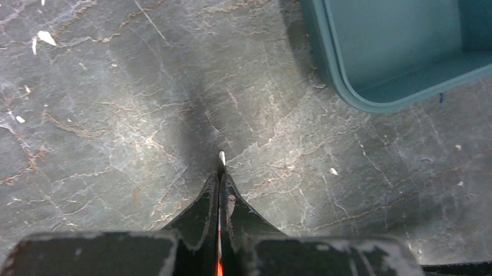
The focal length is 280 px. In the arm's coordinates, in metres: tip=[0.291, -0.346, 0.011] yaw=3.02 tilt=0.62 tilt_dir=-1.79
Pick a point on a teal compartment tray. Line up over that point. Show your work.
Teal compartment tray: pixel (402, 42)
Spot straight below the gripper: (219, 179)
Gap right in the image ≈ 0.090 m
Gap up in the image ≈ 0.069 m
Image right, in the arm's axes = (cos(yaw), sin(yaw)) = (cos(3.02), sin(3.02)) = (-0.993, 0.121)
Image up, in the arm's axes = (-sin(yaw), cos(yaw)) = (-0.121, -0.993)
Move = gap right × image right + gap up × image up = 0.090 × (-0.993, 0.121) + 0.069 × (-0.121, -0.993) = (-0.098, -0.058) m
Goal = tip + move = (0.291, -0.346) + (-0.098, -0.058) = (0.193, -0.404) m
Length of the move = √((-0.098)² + (-0.058)²) = 0.114 m
Lined up before the move (within 0.02 m)? 0.114 ≥ 0.02, so no
